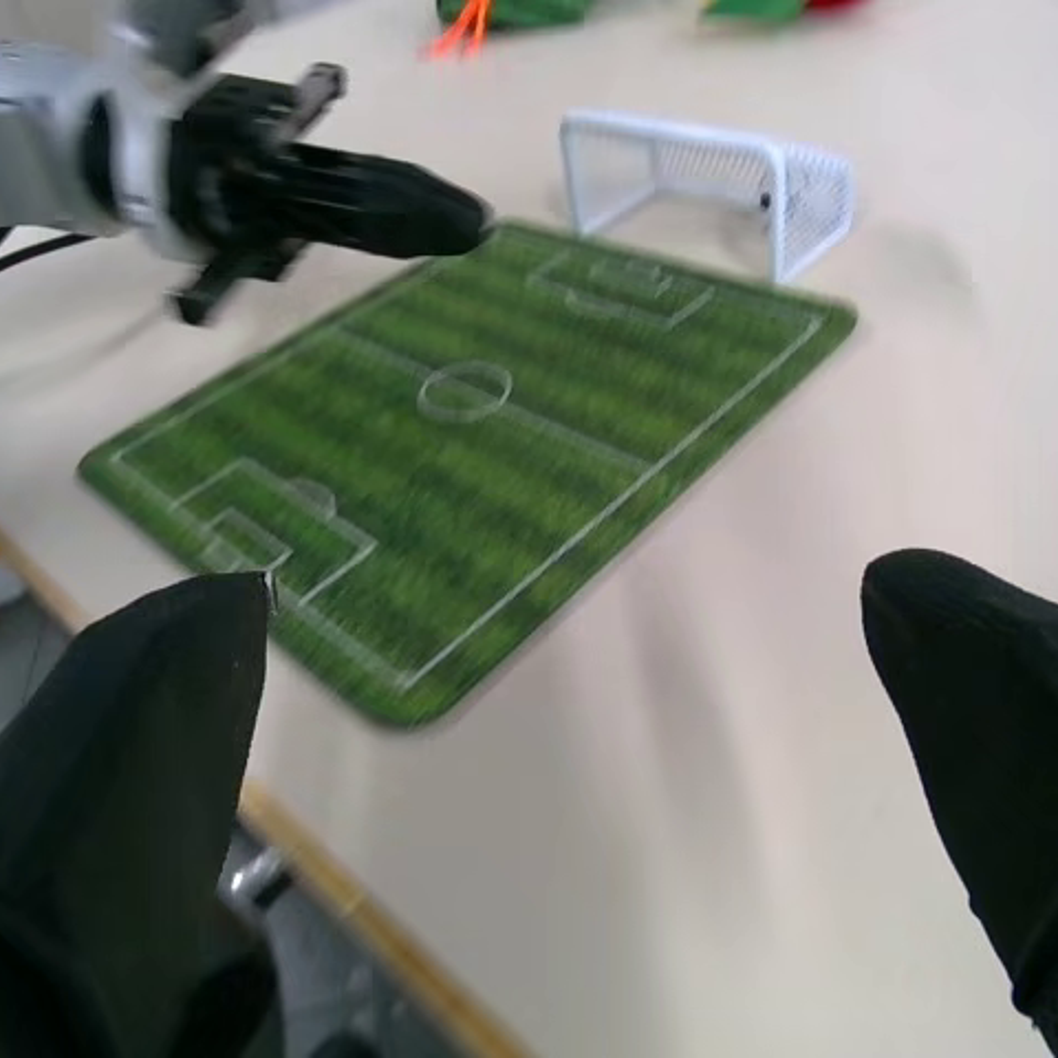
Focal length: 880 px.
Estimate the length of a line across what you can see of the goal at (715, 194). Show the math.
Physical span ≈ 13.1 cm
Opposite edges: (562, 158), (850, 227)
Apparent span = √((850 − 562)² + (227 − 158)²) = 296 px
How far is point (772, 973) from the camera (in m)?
0.17
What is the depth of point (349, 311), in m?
0.39
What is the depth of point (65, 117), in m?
0.30
